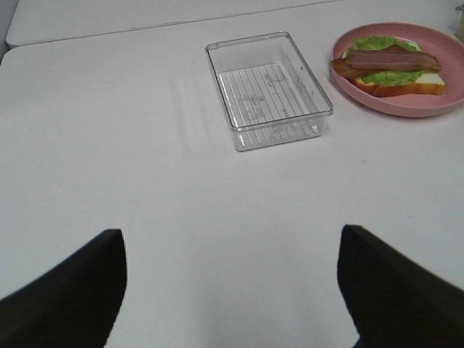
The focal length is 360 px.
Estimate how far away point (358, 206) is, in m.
0.412
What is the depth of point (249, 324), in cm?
33.3
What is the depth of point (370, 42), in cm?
56.8
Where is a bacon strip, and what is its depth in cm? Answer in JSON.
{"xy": [392, 58], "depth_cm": 52.8}
